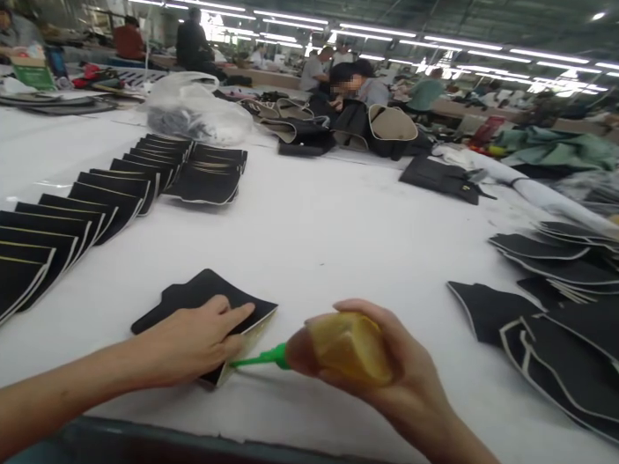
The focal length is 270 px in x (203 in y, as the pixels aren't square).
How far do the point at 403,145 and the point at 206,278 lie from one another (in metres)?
0.930

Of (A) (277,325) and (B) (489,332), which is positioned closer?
(A) (277,325)

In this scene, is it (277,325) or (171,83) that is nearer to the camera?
(277,325)

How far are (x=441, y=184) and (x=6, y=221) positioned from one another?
3.271 feet

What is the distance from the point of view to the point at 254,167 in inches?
27.53

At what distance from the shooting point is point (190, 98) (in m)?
0.703

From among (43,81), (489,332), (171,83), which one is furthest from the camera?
(43,81)

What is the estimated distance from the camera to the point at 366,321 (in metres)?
0.240

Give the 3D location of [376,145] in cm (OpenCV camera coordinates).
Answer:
(23.3, -41.7, 99.2)

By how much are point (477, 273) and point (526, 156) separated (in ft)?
3.143

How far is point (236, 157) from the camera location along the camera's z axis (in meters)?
0.649

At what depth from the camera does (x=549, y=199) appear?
930mm

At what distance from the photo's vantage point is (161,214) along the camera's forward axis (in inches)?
18.00

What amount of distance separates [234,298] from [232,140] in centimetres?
70.1

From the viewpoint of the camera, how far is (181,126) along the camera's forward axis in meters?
0.747

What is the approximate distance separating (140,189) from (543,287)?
2.322ft

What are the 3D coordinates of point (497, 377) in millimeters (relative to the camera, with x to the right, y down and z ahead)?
(205, 214, 377)

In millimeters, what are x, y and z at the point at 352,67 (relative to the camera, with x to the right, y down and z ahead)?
(276, -1408, 1673)

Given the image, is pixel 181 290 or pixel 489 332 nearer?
pixel 181 290

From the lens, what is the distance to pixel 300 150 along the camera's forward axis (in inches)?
32.74

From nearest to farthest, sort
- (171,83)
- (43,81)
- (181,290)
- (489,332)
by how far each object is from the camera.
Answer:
(181,290) < (489,332) < (171,83) < (43,81)

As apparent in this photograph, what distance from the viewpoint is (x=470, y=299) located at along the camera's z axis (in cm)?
47.6

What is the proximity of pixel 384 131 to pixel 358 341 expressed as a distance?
109.6 centimetres
